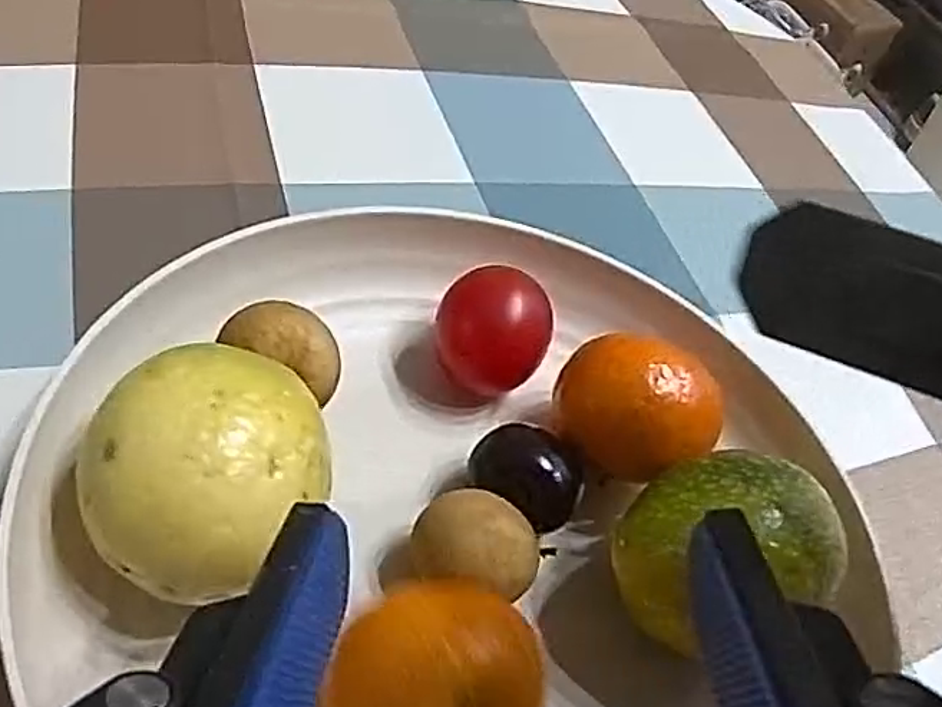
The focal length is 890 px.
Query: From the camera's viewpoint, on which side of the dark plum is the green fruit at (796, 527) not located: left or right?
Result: left
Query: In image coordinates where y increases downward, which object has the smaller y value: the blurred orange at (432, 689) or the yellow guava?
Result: the yellow guava
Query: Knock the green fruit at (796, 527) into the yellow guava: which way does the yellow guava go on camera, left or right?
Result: left
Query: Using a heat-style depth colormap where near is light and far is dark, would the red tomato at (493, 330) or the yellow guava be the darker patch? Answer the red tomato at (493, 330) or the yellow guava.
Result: the red tomato
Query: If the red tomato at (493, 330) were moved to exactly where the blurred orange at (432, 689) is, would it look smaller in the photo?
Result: no
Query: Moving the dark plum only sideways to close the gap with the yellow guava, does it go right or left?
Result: left
